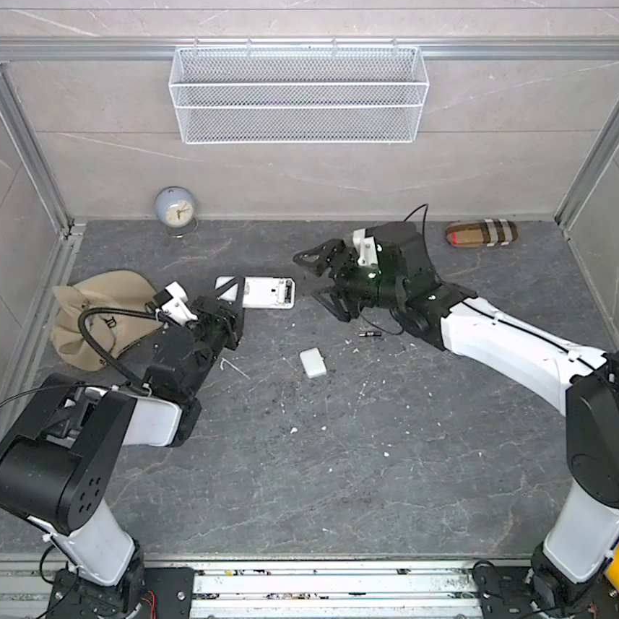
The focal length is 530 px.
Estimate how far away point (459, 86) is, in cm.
100.6
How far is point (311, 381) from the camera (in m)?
0.970
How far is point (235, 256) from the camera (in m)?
1.165
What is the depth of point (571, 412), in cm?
48.9
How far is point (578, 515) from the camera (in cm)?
57.9
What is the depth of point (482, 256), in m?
1.163
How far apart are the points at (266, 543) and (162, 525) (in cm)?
16.3
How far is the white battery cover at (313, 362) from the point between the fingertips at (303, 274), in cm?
21.3
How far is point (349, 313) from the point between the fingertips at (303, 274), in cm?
10.4
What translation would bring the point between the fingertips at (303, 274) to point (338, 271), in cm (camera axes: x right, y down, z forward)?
4.8, -0.6, -10.0
